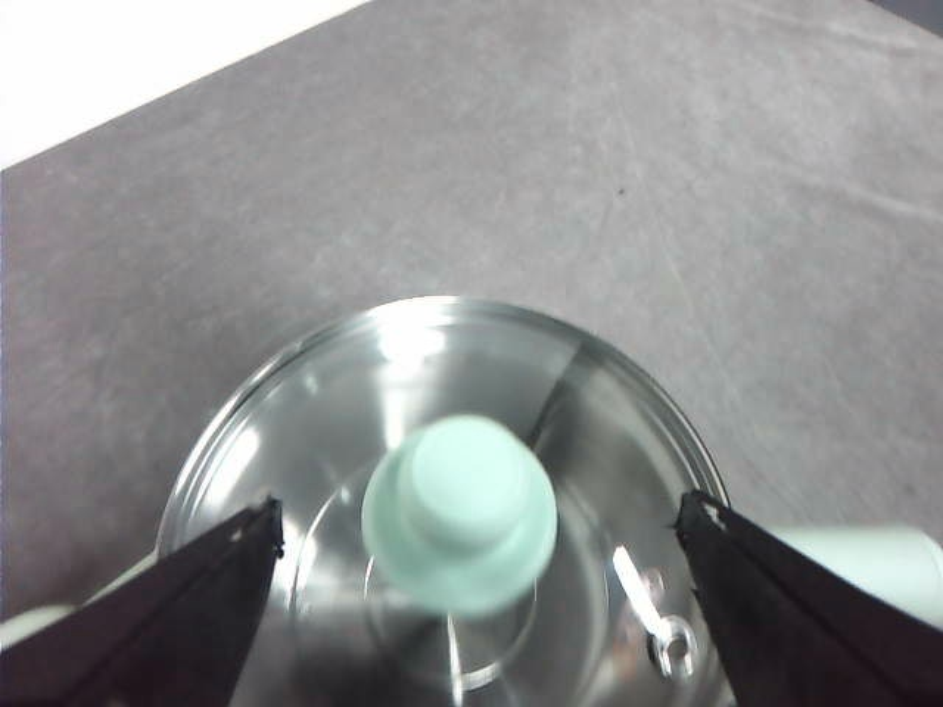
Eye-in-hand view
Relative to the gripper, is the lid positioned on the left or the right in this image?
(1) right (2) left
2
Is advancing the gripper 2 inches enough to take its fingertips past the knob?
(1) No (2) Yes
2
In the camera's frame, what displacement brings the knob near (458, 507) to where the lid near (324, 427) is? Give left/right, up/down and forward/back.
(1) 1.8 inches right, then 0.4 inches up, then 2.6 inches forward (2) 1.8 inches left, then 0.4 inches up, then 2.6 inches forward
2
